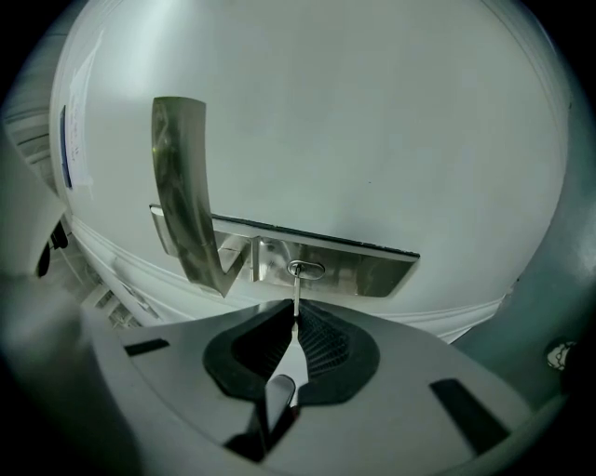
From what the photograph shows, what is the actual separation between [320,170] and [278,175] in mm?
33

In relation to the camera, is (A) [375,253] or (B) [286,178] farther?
(A) [375,253]

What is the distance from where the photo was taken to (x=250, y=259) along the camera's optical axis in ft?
0.437

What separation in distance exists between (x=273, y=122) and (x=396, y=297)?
25.6 cm

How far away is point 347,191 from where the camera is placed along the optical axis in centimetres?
10.7

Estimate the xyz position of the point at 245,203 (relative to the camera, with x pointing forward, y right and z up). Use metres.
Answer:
(0.119, -0.047, 0.027)

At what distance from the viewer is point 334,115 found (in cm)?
8.0

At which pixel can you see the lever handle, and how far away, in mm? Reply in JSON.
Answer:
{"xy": [187, 187], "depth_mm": 61}

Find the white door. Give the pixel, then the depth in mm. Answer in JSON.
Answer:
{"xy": [372, 112], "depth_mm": 76}

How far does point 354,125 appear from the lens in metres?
0.082

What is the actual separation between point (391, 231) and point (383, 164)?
6.3 cm

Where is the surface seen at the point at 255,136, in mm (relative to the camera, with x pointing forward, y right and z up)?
(91, -32, 73)

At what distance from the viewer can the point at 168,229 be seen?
63 millimetres

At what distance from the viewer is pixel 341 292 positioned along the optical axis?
6.08 inches

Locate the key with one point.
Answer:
(296, 293)

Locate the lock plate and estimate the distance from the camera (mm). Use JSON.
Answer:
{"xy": [363, 271], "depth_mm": 135}

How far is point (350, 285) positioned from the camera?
0.486 ft

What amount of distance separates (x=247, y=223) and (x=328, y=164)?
88 mm

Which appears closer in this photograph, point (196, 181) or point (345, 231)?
point (196, 181)

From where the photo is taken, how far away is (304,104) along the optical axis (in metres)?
0.078

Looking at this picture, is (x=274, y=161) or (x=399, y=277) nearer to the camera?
(x=274, y=161)
